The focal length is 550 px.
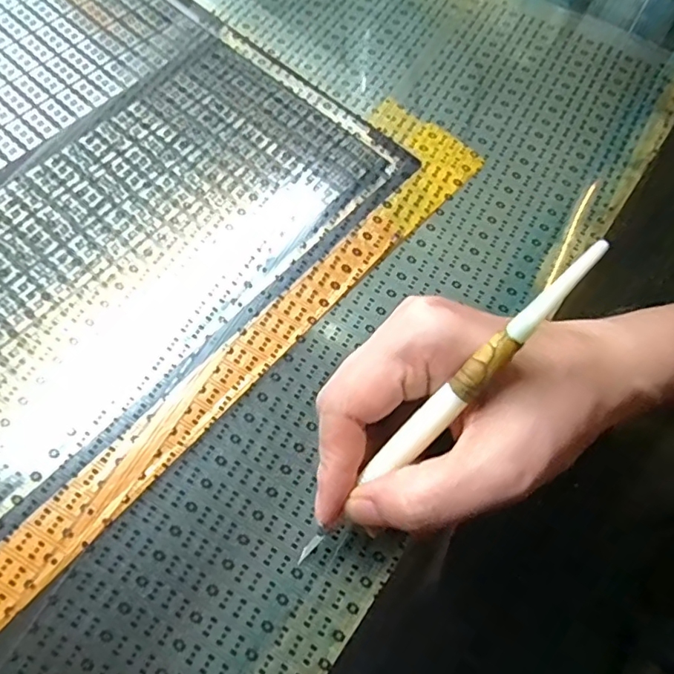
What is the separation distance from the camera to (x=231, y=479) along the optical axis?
0.220 meters

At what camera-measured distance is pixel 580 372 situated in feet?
0.609

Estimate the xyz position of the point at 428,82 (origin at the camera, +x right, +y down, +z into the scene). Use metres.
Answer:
(0.051, -0.141, 0.307)

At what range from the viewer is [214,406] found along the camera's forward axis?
0.230m

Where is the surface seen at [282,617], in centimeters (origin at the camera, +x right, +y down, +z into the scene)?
(-2.0, 10.2, 20.2)

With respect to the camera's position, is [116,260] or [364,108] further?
[364,108]

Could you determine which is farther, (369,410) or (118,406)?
(118,406)

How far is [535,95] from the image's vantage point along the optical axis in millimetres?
304

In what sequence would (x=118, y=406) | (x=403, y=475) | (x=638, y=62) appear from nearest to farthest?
(x=403, y=475) < (x=118, y=406) < (x=638, y=62)

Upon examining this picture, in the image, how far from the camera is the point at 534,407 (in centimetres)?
17.5

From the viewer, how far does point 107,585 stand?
0.203m

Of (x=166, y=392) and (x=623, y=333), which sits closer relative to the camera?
(x=623, y=333)

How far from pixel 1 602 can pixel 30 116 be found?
23.2 cm

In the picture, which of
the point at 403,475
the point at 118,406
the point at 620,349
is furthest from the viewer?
the point at 118,406

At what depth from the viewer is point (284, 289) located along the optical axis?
0.252 metres

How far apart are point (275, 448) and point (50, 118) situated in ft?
0.693

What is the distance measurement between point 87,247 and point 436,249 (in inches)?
6.40

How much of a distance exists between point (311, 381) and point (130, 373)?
76mm

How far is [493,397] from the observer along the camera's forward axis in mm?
179

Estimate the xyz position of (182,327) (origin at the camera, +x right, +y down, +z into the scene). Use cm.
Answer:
(-6.8, -0.4, 24.2)

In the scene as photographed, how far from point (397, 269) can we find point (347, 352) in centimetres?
4.7

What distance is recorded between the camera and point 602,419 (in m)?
0.188

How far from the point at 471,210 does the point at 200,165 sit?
0.137 metres
